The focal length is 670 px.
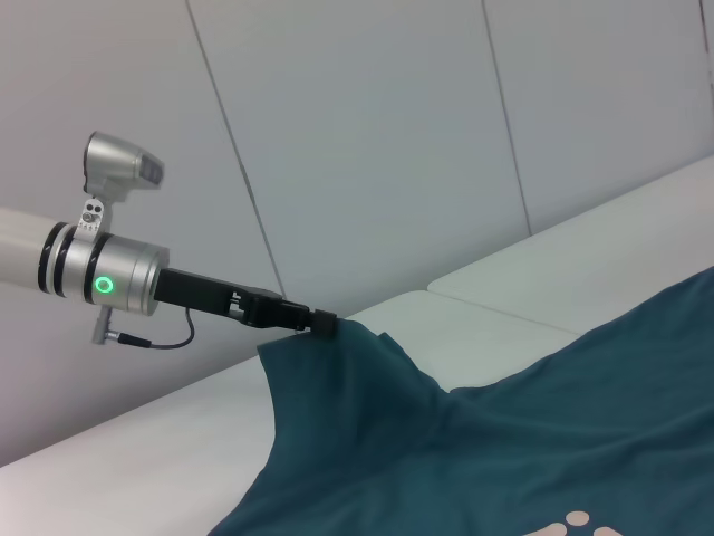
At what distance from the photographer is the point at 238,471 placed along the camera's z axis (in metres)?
0.599

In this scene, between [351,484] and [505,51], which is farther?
[505,51]

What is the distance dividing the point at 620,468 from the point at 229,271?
56.8 cm

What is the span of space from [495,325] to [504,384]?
148 millimetres

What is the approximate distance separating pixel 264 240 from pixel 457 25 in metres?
0.390

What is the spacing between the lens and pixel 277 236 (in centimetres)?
89.0

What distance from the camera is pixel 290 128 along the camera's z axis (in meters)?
0.866

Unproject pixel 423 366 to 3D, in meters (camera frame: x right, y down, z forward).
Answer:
(0.061, 0.098, 0.689)

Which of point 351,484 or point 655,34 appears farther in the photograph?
point 655,34

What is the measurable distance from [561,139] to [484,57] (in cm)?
17.8

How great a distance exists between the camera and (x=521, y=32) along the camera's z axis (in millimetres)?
956

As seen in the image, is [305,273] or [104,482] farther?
[305,273]

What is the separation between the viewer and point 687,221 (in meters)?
0.865

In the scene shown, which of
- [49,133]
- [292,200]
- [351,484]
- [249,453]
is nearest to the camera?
[351,484]

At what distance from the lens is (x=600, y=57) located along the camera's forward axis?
1.011 m

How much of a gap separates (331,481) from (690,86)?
2.978 feet

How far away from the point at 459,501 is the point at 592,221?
64.0 cm

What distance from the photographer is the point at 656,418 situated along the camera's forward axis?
482 mm

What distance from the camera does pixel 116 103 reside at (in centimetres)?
78.4

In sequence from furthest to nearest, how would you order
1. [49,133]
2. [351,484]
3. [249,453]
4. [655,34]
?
[655,34] → [49,133] → [249,453] → [351,484]

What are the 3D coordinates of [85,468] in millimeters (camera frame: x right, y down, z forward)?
(-284, 201, 697)

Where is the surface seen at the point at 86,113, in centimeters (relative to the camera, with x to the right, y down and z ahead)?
(-31.5, -17.9, 77.5)

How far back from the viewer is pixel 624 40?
101.9 centimetres
